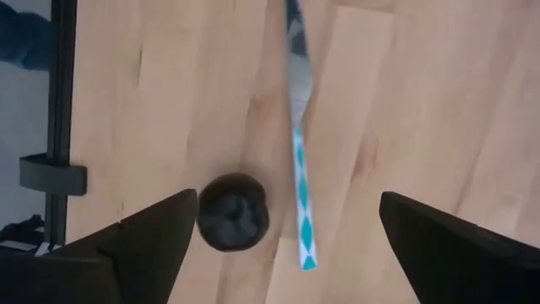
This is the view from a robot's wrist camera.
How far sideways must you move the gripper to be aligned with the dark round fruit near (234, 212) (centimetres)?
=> left: 3.4 cm
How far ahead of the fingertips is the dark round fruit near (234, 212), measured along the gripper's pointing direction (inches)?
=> 2.6 in
